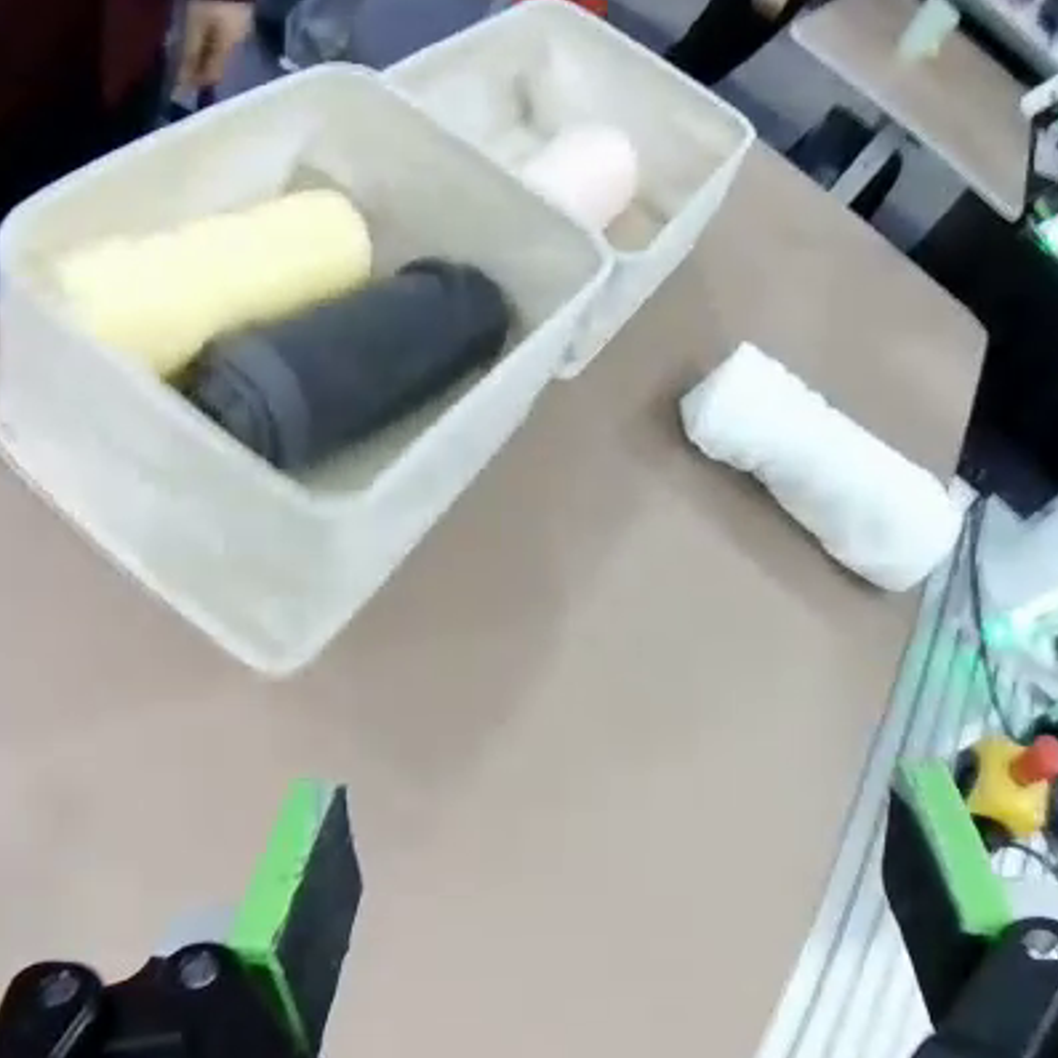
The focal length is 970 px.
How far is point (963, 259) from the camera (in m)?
1.974
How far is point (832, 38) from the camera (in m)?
1.822
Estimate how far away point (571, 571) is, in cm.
57.7
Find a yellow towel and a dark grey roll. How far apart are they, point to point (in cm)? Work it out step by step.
Yellow towel: at (155, 297), depth ≈ 42.8 cm
Dark grey roll: at (302, 385), depth ≈ 46.3 cm
Difference across the image ≈ 8.0 cm
Depth difference = 46.3 - 42.8 = 3.5 cm
Distance = sqrt(difference across the image^2 + depth difference^2) = sqrt(8.0^2 + 3.5^2) = 8.7 cm
